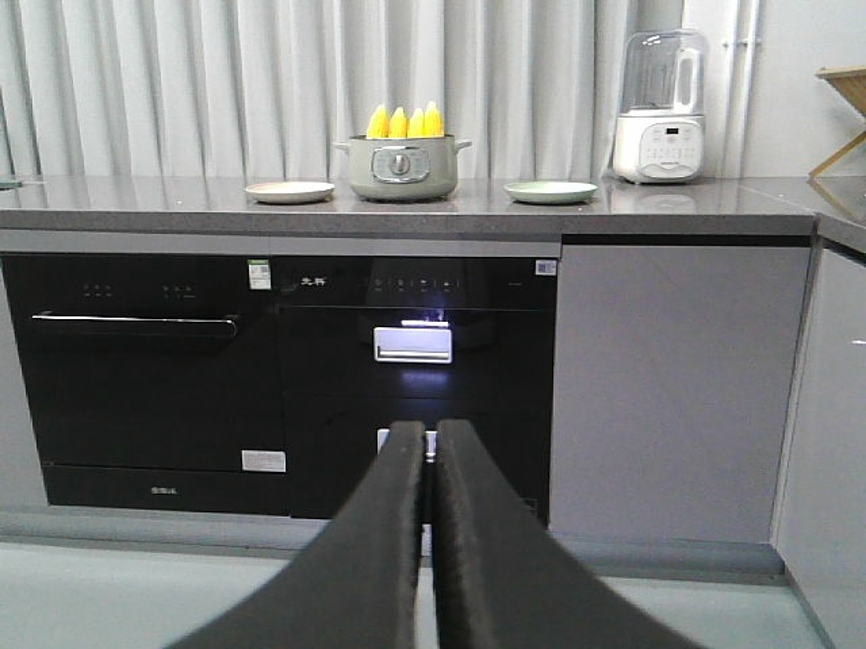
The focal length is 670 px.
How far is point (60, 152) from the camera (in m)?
2.04
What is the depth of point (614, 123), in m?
1.83
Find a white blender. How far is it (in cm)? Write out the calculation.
Position in the image: (659, 110)
Endpoints: (656, 182), (659, 32)
Span in pixels = sqrt((659 - 656)^2 + (182 - 32)^2) = 150 px
Actual span: about 36.2 cm
Distance = focal length * actual span / span in pixels = 670 * 36.2 / 150 = 161.7 cm
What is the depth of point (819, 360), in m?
1.25
